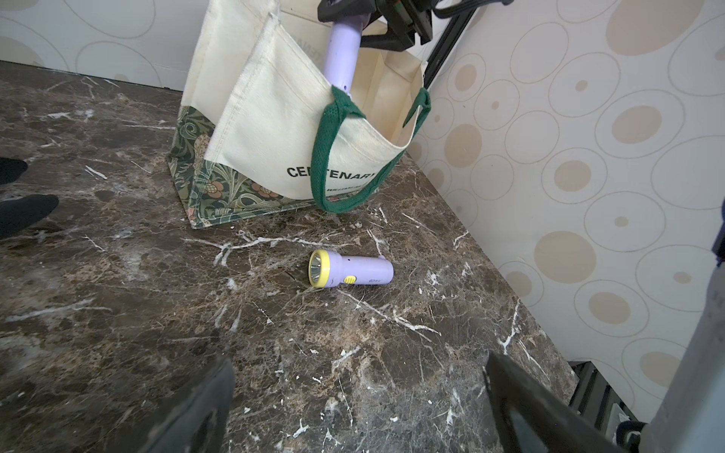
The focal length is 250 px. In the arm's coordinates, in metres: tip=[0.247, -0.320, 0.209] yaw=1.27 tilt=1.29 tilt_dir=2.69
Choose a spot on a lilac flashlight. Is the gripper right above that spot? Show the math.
Lilac flashlight: pixel (333, 269)
Spot straight below the gripper: (252, 442)
Error right in the image ≈ 0.044 m
Error up in the image ≈ 0.154 m
Image right, in the arm's axes = (cos(yaw), sin(yaw)) = (cos(1.27), sin(1.27)) = (0.296, 0.955)
Image up, in the arm's axes = (-sin(yaw), cos(yaw)) = (-0.955, 0.296)
Move = error right × image right + error up × image up = 0.044 × (0.296, 0.955) + 0.154 × (-0.955, 0.296) = (-0.134, 0.088) m
Goal = tip + move = (0.247, -0.320) + (-0.134, 0.088) = (0.113, -0.232) m
Distance to move = √((-0.134)² + 0.088²) = 0.160 m
Lined up (within 0.02 m)? 0.160 ≥ 0.02, so no
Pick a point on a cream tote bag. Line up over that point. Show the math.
Cream tote bag: pixel (278, 145)
Spot straight below the gripper: (252, 442)
Error right in the image ≈ -0.060 m (measured parallel to the ground, though from here the point appears right of the landing spot)
Error up in the image ≈ 0.200 m
Image right, in the arm's axes = (cos(yaw), sin(yaw)) = (cos(1.27), sin(1.27)) = (0.296, 0.955)
Image up, in the arm's axes = (-sin(yaw), cos(yaw)) = (-0.955, 0.296)
Move = error right × image right + error up × image up = -0.060 × (0.296, 0.955) + 0.200 × (-0.955, 0.296) = (-0.209, 0.002) m
Goal = tip + move = (0.247, -0.320) + (-0.209, 0.002) = (0.038, -0.318) m
Distance to move = √((-0.209)² + 0.002²) = 0.209 m
Lined up before the move (within 0.02 m)? 0.209 ≥ 0.02, so no
